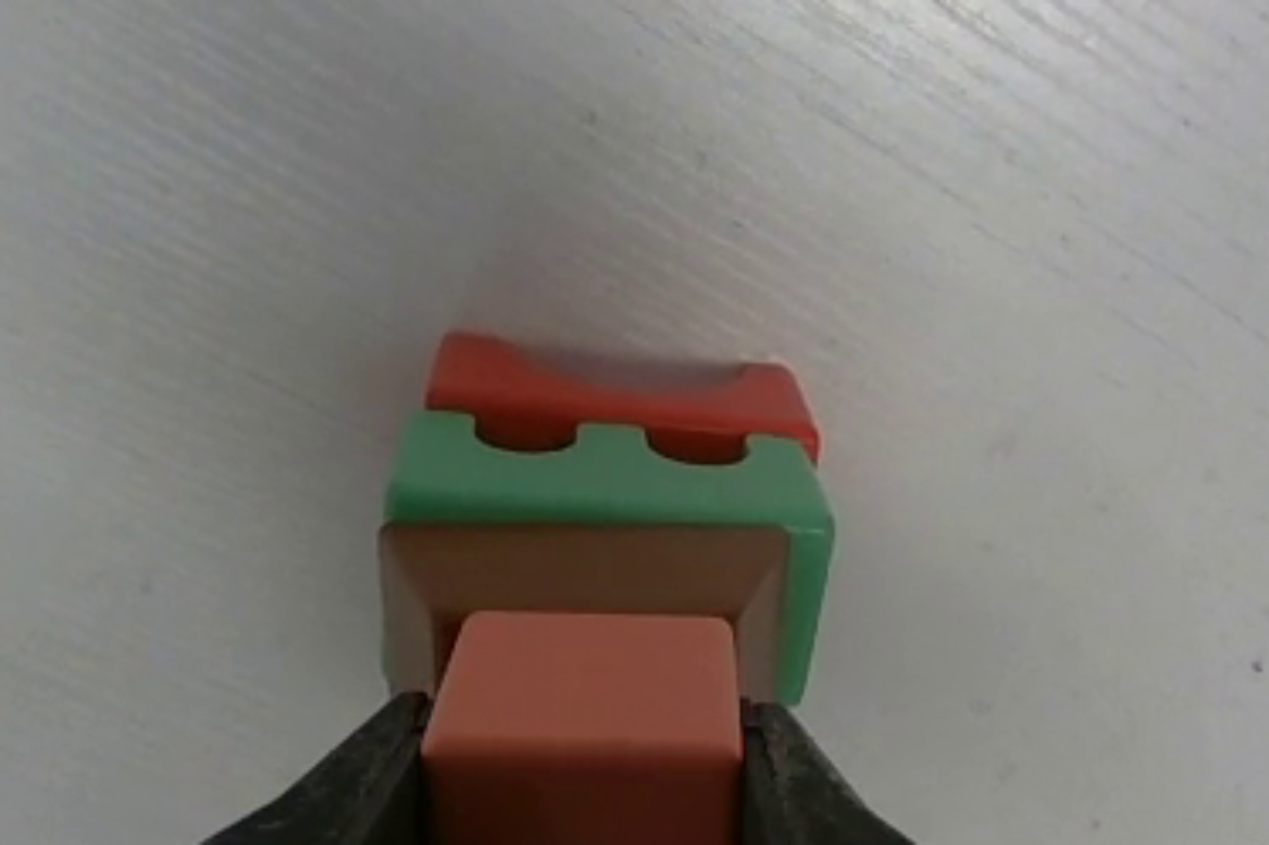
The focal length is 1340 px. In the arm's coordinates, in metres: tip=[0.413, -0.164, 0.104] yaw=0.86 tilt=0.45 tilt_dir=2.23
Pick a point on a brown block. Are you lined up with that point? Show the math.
Brown block: at (442, 575)
Going straight down, the gripper lands at: (591, 729)
Error right in the picture ≈ -0.016 m
Error up in the picture ≈ 0.011 m
Picture right, in the arm's axes = (cos(yaw), sin(yaw)) = (cos(0.86), sin(0.86)) = (0.652, 0.758)
Picture up, in the arm's axes = (-sin(yaw), cos(yaw)) = (-0.758, 0.652)
Move = error right × picture right + error up × picture up = -0.016 × (0.652, 0.758) + 0.011 × (-0.758, 0.652) = (-0.019, -0.005) m
Goal = tip + move = (0.413, -0.164) + (-0.019, -0.005) = (0.394, -0.169) m
Length of the move = √((-0.019)² + (-0.005)²) = 0.01965 m
Lined up (within 0.02 m)? 0.01965 < 0.02, so yes
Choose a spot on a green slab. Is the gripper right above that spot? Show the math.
Green slab: at (609, 480)
Going straight down, the gripper lands at: (591, 729)
Error right in the picture ≈ 0.005 m
Error up in the picture ≈ 0.015 m
Picture right, in the arm's axes = (cos(yaw), sin(yaw)) = (cos(0.86), sin(0.86)) = (0.652, 0.758)
Picture up, in the arm's axes = (-sin(yaw), cos(yaw)) = (-0.758, 0.652)
Move = error right × picture right + error up × picture up = 0.005 × (0.652, 0.758) + 0.015 × (-0.758, 0.652) = (-0.008, 0.014) m
Goal = tip + move = (0.413, -0.164) + (-0.008, 0.014) = (0.405, -0.150) m
Length of the move = √((-0.008)² + 0.014²) = 0.016 m
Lined up (within 0.02 m)? 0.016 < 0.02, so yes
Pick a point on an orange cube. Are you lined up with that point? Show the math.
Orange cube: at (585, 727)
Going straight down, the gripper lands at: (591, 729)
Error right in the picture ≈ -0.001 m
Error up in the picture ≈ 0.012 m
Picture right, in the arm's axes = (cos(yaw), sin(yaw)) = (cos(0.86), sin(0.86)) = (0.652, 0.758)
Picture up, in the arm's axes = (-sin(yaw), cos(yaw)) = (-0.758, 0.652)
Move = error right × picture right + error up × picture up = -0.001 × (0.652, 0.758) + 0.012 × (-0.758, 0.652) = (-0.010, 0.007) m
Goal = tip + move = (0.413, -0.164) + (-0.010, 0.007) = (0.403, -0.157) m
Length of the move = √((-0.010)² + 0.007²) = 0.012 m
Lined up (within 0.02 m)? 0.012 < 0.02, so yes
